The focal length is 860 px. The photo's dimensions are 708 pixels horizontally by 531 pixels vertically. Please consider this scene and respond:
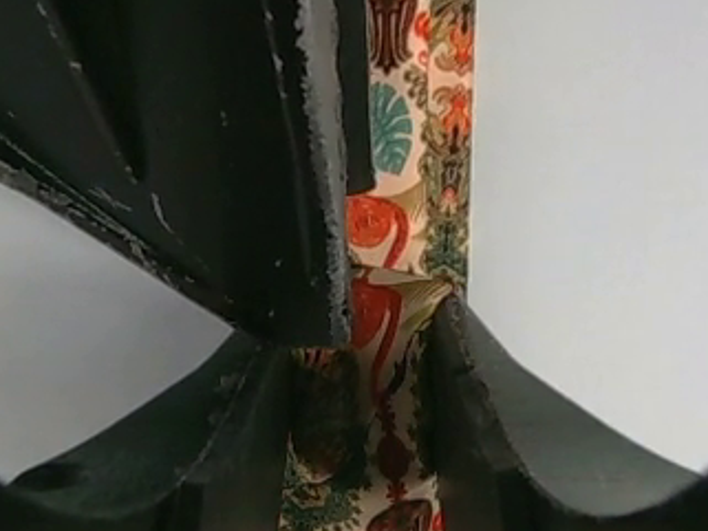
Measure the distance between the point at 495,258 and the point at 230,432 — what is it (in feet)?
0.316

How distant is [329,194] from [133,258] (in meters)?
0.026

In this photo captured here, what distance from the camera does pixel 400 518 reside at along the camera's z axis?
0.142m

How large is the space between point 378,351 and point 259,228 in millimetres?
48

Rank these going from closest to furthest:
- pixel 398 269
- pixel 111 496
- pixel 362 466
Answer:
1. pixel 111 496
2. pixel 362 466
3. pixel 398 269

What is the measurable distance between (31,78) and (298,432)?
0.252ft

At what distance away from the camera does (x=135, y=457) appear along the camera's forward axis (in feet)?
0.264

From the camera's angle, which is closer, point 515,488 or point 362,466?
point 515,488

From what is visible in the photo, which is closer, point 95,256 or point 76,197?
point 76,197

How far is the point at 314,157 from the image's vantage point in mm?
89

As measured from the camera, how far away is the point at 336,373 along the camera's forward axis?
0.461ft

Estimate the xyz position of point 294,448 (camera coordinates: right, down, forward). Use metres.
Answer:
(-0.010, 0.030, 0.141)

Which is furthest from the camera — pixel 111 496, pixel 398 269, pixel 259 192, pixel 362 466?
pixel 398 269

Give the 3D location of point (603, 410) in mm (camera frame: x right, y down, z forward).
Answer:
(51, 30, 179)

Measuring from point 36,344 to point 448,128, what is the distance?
0.312ft

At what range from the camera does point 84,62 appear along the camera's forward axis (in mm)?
82

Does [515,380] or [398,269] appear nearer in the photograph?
[515,380]

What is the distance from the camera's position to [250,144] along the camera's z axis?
3.44 inches

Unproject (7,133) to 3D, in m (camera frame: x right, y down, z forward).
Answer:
(-0.038, -0.014, 0.091)

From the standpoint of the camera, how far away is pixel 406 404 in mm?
140

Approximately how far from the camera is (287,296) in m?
0.108

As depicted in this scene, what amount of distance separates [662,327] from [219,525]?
0.420 ft

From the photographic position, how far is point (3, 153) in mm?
92
